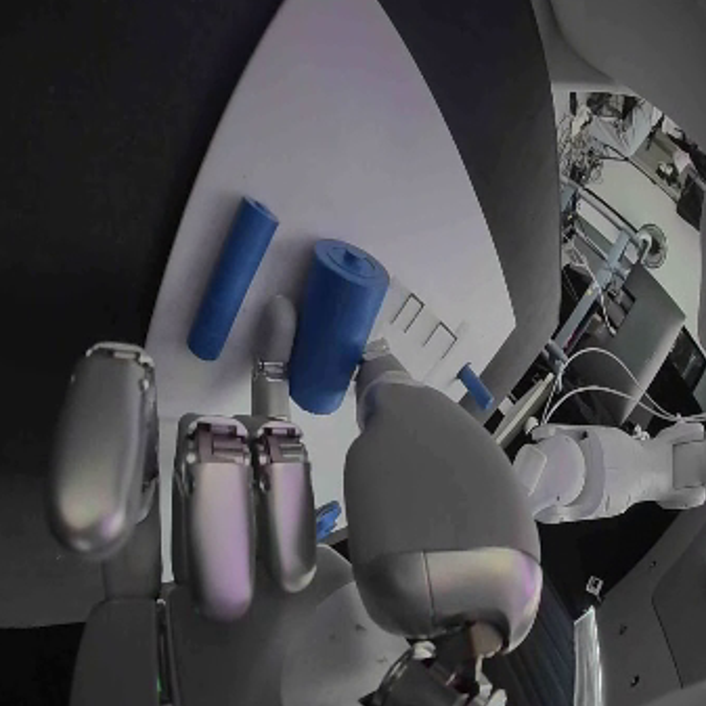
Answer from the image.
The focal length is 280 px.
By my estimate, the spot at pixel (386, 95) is 9.7 cm from the camera.
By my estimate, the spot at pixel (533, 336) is 48.7 cm from the camera.
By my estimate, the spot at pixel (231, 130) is 7.3 cm from the camera.
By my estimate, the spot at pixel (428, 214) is 14.8 cm from the camera.
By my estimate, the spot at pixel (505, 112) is 14.3 cm from the camera.
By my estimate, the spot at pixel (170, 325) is 9.3 cm from the camera.
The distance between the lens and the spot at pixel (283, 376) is 12.0 cm.
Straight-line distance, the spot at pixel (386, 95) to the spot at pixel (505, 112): 10.1 cm.
